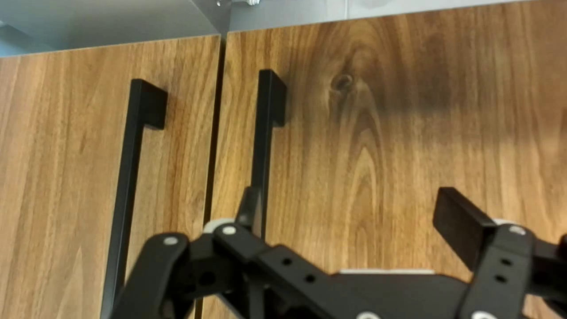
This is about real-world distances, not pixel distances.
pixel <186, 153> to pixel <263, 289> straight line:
20.4 cm.
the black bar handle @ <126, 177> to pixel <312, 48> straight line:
18.1 cm.
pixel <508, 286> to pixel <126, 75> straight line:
32.4 cm.
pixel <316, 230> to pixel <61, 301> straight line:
23.3 cm.
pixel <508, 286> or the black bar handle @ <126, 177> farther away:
The black bar handle @ <126, 177>.
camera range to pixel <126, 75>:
30.6 cm.
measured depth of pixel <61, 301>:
28.3 cm.
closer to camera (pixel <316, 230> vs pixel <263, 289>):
Pixel <263, 289>.
